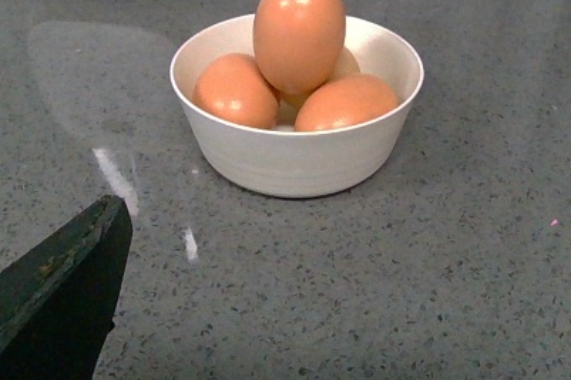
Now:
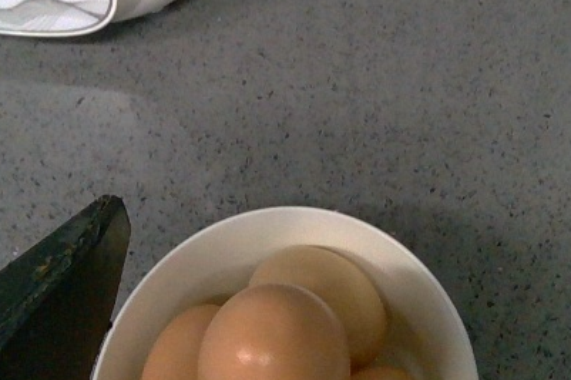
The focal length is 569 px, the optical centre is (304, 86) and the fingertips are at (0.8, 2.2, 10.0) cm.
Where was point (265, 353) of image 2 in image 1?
[301, 3]
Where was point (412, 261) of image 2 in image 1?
[379, 30]
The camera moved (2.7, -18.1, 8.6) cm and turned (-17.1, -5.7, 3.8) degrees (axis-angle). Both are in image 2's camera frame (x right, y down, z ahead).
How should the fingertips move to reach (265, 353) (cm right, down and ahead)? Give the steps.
Same point in image 1: (301, 3)
Lens distortion: small
Without the rotation = (301, 3) rotated by (17.1, 5.7, -3.8) degrees = (348, -187)
Shift in y = -187 - 353 = -540 px
Pixels from centre = -187 - 86 = -273 px
Depth = (focal length · move down - pixels from centre · move ahead) / shift = (569 · (-18.1) - (-273) · 8.6) / (-540) = (-10298.9 - (-2347.8)) / (-540) = -7951.1 / (-540) = 14.7 cm
Right of the camera = (x - centre x) · depth / focal length = (265 - 304) · 14.7 / 569 = -1.0 cm
Down from the camera = (y - centre y) · depth / focal length = (353 - 86) · 14.7 / 569 = 6.9 cm
Offset = (right, down, depth) - fingertips = (-1.0, 6.9, 14.7) - (0.8, 2.2, 10.0) = (-1.8, 4.7, 4.7) cm
Between the fingers? no
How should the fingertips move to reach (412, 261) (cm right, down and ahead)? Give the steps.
Same point in image 1: (379, 30)
Lens distortion: small
Without the rotation = (379, 30) rotated by (17.1, 5.7, -3.8) degrees = (436, -163)
Shift in y = -163 - 261 = -424 px
Pixels from centre = -163 - 86 = -249 px
Depth = (focal length · move down - pixels from centre · move ahead) / shift = (569 · (-18.1) - (-249) · 8.6) / (-424) = (-10298.9 - (-2141.4)) / (-424) = -8157.5 / (-424) = 19.2 cm
Right of the camera = (x - centre x) · depth / focal length = (412 - 304) · 19.2 / 569 = 3.6 cm
Down from the camera = (y - centre y) · depth / focal length = (261 - 86) · 19.2 / 569 = 5.9 cm
Offset = (right, down, depth) - fingertips = (3.6, 5.9, 19.2) - (0.8, 2.2, 10.0) = (2.8, 3.7, 9.2) cm
Between the fingers? no
